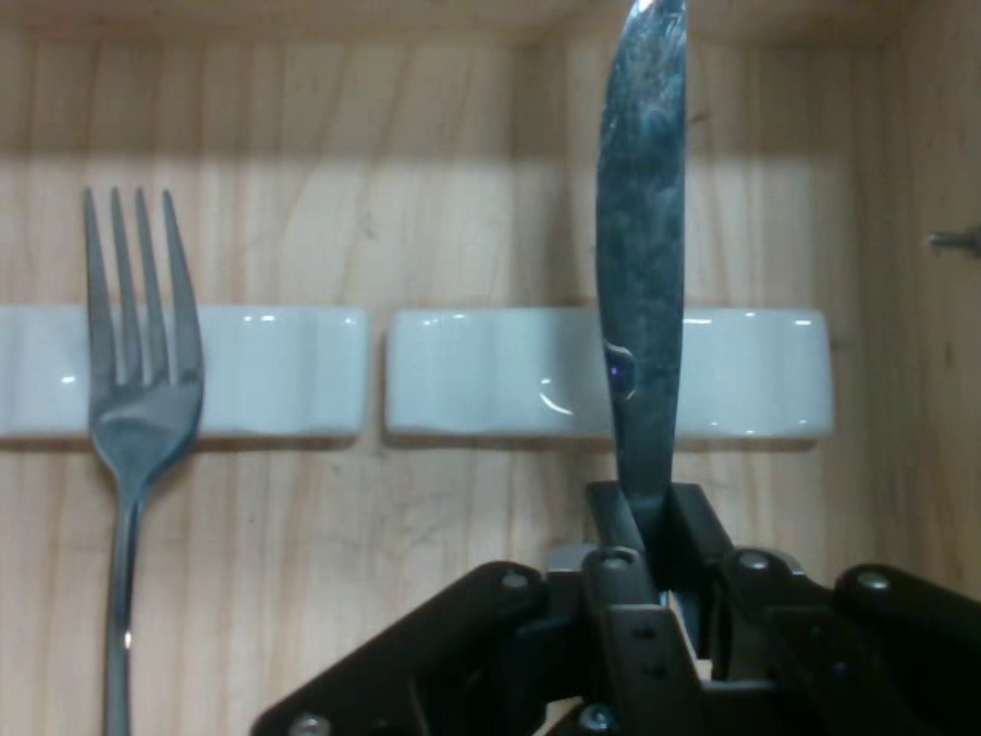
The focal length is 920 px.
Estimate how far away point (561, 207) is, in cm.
25.4
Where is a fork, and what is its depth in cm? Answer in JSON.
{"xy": [144, 405], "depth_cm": 23.1}
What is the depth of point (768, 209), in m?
0.25
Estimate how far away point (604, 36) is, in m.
0.26
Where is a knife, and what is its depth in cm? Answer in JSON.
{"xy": [641, 131], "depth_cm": 17.0}
